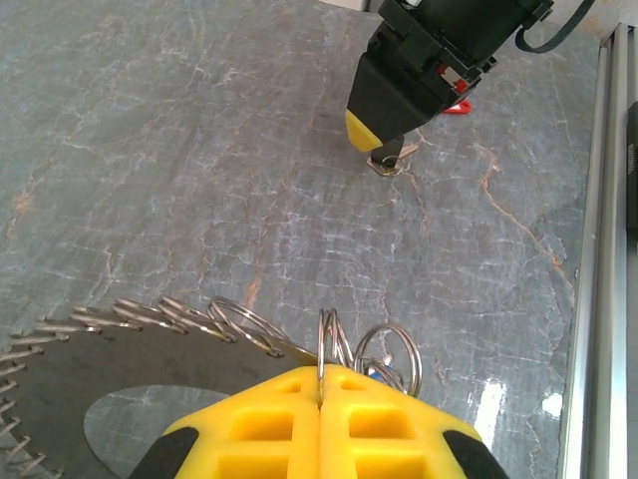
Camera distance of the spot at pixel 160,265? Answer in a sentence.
The depth at the spot at pixel 160,265 is 24.6 cm.
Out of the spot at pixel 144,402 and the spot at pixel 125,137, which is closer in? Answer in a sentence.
Between the spot at pixel 144,402 and the spot at pixel 125,137, the one that comes first in depth is the spot at pixel 144,402.
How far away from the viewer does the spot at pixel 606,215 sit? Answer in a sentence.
In camera coordinates, the spot at pixel 606,215 has a depth of 31.3 cm.
